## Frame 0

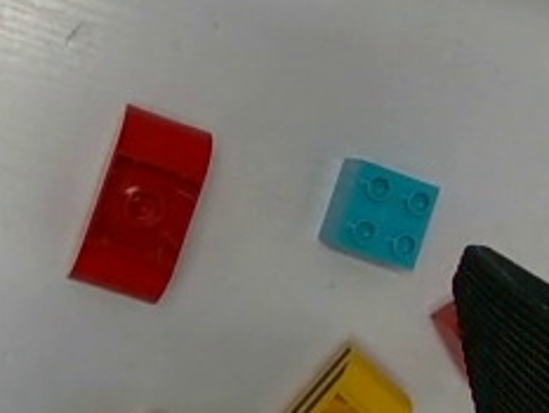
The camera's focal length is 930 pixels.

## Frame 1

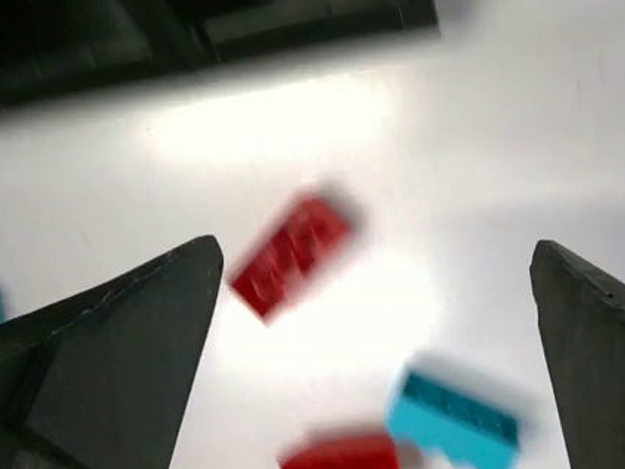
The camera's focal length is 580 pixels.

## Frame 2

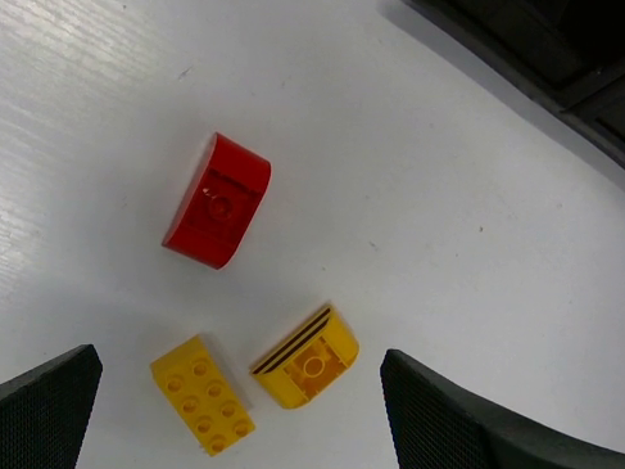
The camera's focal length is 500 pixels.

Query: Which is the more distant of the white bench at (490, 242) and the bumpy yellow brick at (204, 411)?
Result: The white bench.
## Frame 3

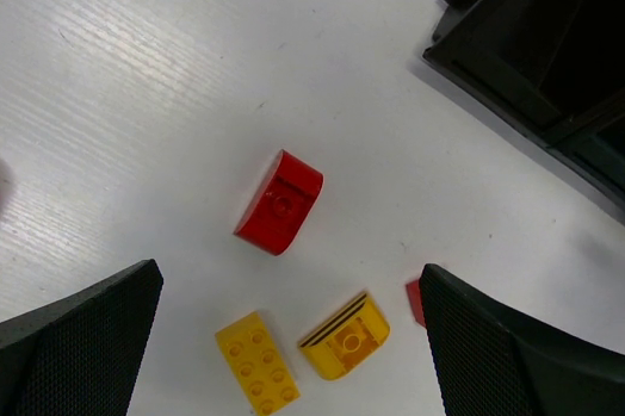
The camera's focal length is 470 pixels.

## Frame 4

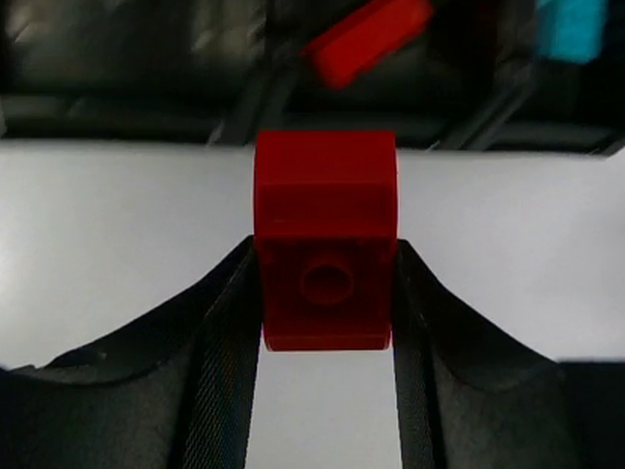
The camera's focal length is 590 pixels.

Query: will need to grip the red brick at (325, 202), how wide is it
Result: Around 1.2 in.
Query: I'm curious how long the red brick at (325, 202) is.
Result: Around 2.1 in.
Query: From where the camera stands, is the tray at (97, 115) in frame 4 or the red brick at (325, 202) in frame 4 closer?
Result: The red brick.
